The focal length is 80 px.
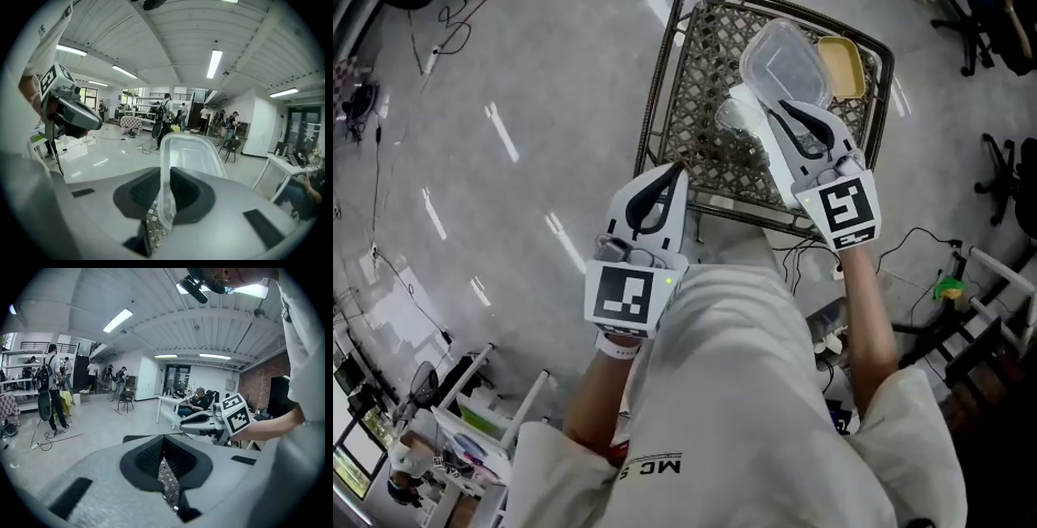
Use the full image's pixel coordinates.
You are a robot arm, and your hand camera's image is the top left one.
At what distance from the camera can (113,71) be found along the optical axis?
271.4 cm

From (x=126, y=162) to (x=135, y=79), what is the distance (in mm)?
4270

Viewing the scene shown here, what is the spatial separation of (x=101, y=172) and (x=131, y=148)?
1.08 meters

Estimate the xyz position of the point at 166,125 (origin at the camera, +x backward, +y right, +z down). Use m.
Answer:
(-2.057, 0.044, -0.077)

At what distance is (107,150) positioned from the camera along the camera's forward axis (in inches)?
67.84

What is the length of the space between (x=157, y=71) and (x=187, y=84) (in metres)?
1.60

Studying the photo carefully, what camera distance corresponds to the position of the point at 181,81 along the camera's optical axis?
139.68 inches

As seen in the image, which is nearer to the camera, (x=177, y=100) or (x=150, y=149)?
(x=150, y=149)

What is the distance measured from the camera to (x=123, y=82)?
4291 millimetres

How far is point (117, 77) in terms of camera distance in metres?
3.34

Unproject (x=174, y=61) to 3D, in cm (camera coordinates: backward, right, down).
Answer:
(-210.0, 31.2, -226.2)

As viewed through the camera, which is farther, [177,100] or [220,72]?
[177,100]

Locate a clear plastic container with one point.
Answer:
(190, 152)

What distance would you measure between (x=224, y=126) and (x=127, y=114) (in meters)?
4.22

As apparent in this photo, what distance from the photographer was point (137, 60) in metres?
2.15

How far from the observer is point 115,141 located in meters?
2.38

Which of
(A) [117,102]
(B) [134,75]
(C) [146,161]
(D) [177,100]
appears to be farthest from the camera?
(A) [117,102]

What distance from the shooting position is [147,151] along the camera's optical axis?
209.0cm
